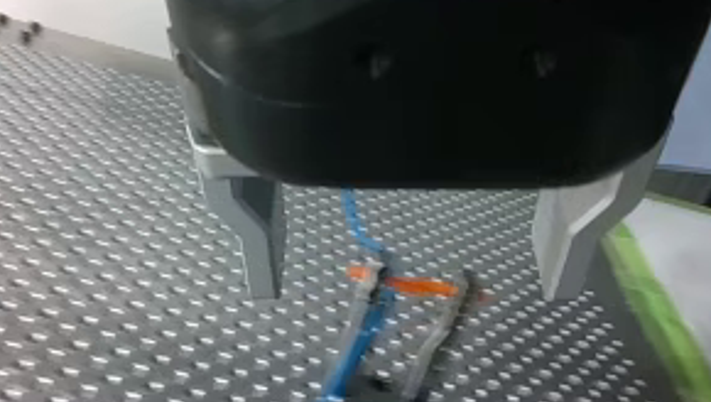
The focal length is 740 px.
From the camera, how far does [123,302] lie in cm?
40.8

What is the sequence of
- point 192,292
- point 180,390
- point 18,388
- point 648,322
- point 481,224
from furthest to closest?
point 481,224
point 648,322
point 192,292
point 180,390
point 18,388

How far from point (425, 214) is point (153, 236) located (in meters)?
0.23

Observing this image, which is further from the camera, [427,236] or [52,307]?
[427,236]

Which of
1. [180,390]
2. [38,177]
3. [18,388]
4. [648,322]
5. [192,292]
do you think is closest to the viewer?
[18,388]

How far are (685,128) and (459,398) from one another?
60.0 centimetres

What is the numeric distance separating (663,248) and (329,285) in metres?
0.38

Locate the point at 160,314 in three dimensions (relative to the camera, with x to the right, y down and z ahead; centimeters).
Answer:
(-10.7, 6.3, 40.7)

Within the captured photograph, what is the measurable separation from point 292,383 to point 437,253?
20.1 centimetres

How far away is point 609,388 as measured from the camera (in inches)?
18.41

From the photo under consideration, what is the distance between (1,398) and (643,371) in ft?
1.28

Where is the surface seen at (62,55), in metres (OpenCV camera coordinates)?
(-0.260, -0.129, 0.673)

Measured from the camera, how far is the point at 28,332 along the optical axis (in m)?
0.37

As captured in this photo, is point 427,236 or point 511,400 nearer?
point 511,400

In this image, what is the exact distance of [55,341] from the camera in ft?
1.21

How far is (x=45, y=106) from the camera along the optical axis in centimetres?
58.1

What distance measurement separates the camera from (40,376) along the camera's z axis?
1.135 ft

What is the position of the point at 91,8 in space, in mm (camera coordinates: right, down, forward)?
(-263, -191, 758)

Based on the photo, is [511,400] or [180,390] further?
[511,400]

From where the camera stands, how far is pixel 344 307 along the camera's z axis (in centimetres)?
46.2

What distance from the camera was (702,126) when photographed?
0.89 metres

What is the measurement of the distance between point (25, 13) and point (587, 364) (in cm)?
61.9

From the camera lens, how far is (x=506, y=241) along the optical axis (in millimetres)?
606
